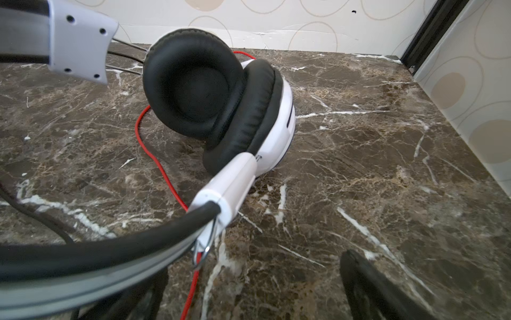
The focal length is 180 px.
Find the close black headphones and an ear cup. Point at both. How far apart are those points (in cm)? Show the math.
Close black headphones: pixel (231, 96), depth ~ 13.0 cm
Ear cup: pixel (256, 114), depth ~ 12.7 cm
Difference across the image ~ 2.2 cm
Depth difference = 13.0 - 12.7 = 0.3 cm
Straight-line distance = sqrt(difference across the image**2 + depth difference**2) = sqrt(2.2**2 + 0.3**2) = 2.2 cm
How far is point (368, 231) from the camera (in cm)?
16.0
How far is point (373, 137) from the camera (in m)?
0.224
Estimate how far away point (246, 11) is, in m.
0.344
